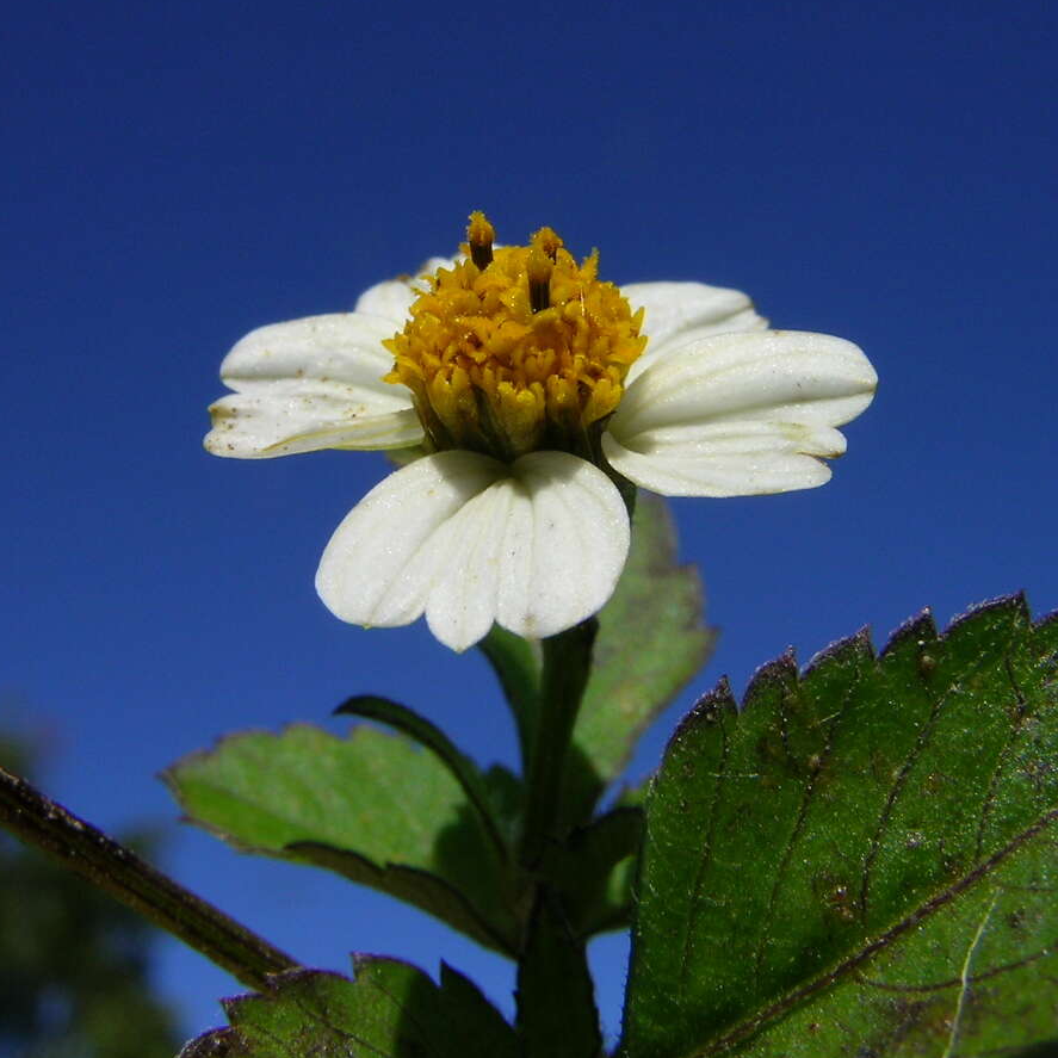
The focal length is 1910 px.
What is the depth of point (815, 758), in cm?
6.7
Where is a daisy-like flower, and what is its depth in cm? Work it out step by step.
Position in the image: (530, 425)
Opposite edges: (209, 447), (873, 384)
Size in pixels = √((873 - 209)² + (447 - 384)²) = 667 px
Actual size ≈ 3.0 cm
Distance = focal length · actual size / size in pixels = 1910 · 3.0 / 667 = 8.6 cm
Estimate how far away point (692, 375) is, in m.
0.089
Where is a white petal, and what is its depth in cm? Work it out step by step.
Position in the image: (480, 546)
Opposite edges: (315, 574), (625, 527)
Size in pixels = √((625 - 315)² + (574 - 527)²) = 314 px
Actual size ≈ 1.3 cm
Distance = focal length · actual size / size in pixels = 1910 · 1.3 / 314 = 7.9 cm
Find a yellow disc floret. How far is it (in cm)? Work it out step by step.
Position in the image: (515, 348)
Opposite edges: (390, 381), (639, 314)
Size in pixels = √((639 - 390)² + (381 - 314)²) = 258 px
Actual size ≈ 1.2 cm
Distance = focal length · actual size / size in pixels = 1910 · 1.2 / 258 = 8.9 cm
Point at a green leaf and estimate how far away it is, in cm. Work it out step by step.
Position in the image: (359, 818)
Opposite edges: (187, 756), (508, 879)
Size in pixels = √((508 - 187)² + (879 - 756)²) = 344 px
Actual size ≈ 1.7 cm
Distance = focal length · actual size / size in pixels = 1910 · 1.7 / 344 = 9.4 cm
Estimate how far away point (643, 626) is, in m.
0.098
